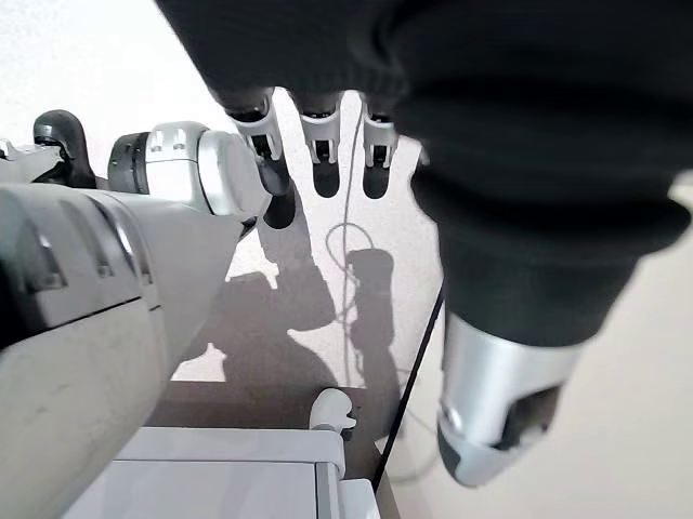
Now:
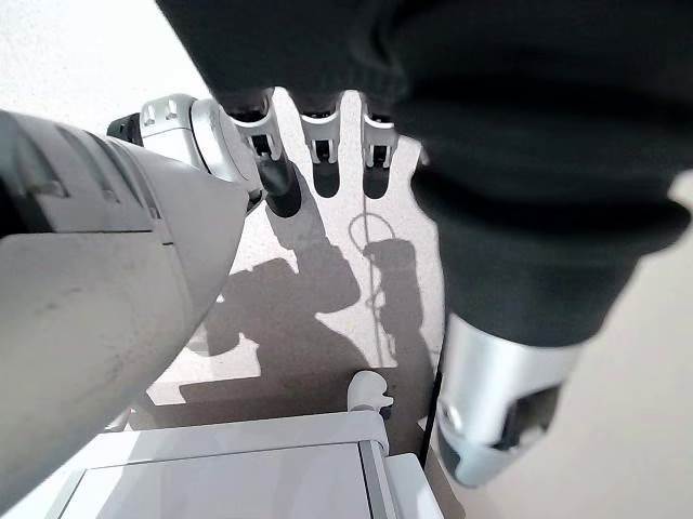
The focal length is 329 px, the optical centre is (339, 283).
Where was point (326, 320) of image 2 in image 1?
[298, 335]
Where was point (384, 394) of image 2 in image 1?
[348, 415]
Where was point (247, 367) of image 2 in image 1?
[213, 373]
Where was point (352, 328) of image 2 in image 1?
[322, 343]
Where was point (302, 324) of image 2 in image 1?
[274, 338]
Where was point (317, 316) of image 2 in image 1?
[290, 331]
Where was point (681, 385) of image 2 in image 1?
[618, 452]
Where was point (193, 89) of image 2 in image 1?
[198, 93]
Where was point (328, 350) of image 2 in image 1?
[298, 365]
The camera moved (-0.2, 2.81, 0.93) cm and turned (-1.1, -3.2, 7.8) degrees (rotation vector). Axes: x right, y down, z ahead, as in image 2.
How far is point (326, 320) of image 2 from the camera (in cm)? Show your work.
Match in image 1: (298, 335)
Lens distortion: small
With the camera's turn undone = (298, 335) rotated by (1.1, 3.2, -7.8) degrees = (324, 332)
Shift in y = 332 - 320 = 12 px
Pixels from centre = 332 - 283 = 49 px
Depth = (focal length * move down - pixels from centre * move ahead) / shift = (329 * 2.81 - 49 * 0.93) / 12 = (924.49 - 45.57) / 12 = 878.92 / 12 = 73.2 cm
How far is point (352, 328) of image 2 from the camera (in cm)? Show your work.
Match in image 1: (322, 343)
Lens distortion: small
With the camera's turn undone = (322, 343) rotated by (1.1, 3.2, -7.8) degrees = (348, 337)
Shift in y = 337 - 328 = 9 px, too small to triangulate
Depth ≈ 74.9 cm
